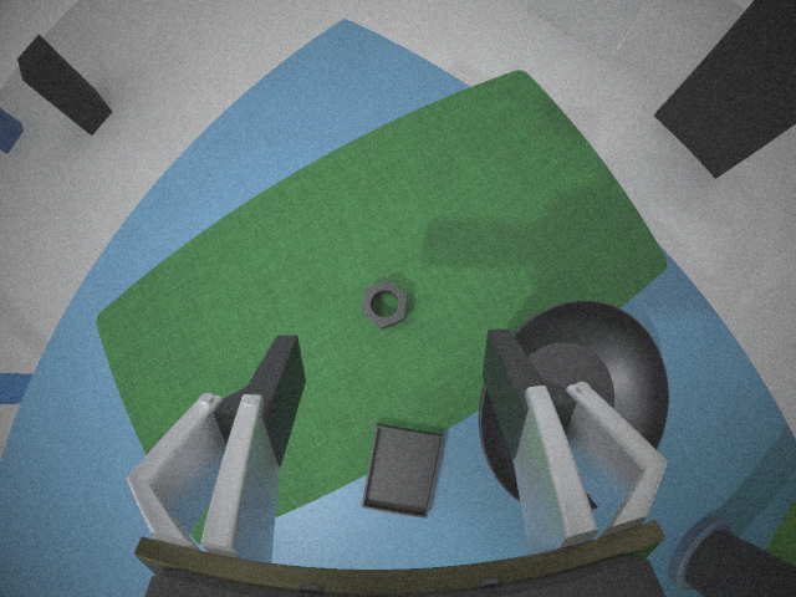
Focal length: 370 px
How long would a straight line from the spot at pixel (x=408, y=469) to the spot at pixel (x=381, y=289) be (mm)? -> 145
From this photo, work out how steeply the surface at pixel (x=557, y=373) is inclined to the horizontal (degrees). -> 0
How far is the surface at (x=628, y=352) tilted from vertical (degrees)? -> 39
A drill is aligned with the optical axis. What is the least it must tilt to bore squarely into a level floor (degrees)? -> 9
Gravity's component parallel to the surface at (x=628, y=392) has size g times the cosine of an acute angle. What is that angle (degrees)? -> 50
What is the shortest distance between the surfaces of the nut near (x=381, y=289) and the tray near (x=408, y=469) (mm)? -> 75
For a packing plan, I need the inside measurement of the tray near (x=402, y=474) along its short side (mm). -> 50
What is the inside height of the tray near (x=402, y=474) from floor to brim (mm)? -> 8
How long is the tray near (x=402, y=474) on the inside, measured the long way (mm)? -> 67
